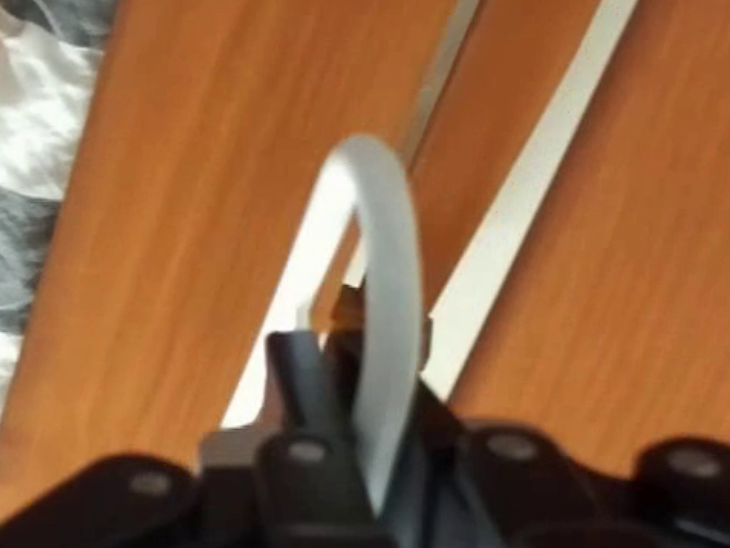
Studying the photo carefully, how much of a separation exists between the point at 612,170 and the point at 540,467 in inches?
13.97

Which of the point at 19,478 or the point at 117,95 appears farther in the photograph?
the point at 19,478

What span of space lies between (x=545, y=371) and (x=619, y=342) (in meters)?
0.032

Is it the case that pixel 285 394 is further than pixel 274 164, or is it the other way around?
pixel 274 164

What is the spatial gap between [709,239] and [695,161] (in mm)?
32

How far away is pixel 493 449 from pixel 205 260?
38.1cm

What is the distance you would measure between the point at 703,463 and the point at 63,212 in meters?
0.416

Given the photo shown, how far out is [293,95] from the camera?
47.8 centimetres

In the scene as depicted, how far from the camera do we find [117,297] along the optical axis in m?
0.512

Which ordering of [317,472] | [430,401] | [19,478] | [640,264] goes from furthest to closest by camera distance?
[19,478]
[640,264]
[430,401]
[317,472]

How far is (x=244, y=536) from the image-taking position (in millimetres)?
121

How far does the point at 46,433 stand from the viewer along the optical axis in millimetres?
541

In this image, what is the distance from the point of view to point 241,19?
468mm

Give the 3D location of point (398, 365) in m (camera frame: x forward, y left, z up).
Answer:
(0.147, -0.004, -0.012)

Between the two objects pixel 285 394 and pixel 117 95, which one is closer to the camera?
pixel 285 394

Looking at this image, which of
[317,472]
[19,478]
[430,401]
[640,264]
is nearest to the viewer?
[317,472]

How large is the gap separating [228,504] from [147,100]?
0.380 metres

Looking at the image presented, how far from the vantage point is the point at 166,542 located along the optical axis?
4.45 inches

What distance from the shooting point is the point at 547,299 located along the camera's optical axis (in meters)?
0.493

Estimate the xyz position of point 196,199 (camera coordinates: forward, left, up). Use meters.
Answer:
(0.496, 0.075, 0.033)

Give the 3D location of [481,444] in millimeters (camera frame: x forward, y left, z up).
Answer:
(134, -13, -20)

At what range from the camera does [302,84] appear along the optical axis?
1.561ft

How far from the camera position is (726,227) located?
1.555 feet
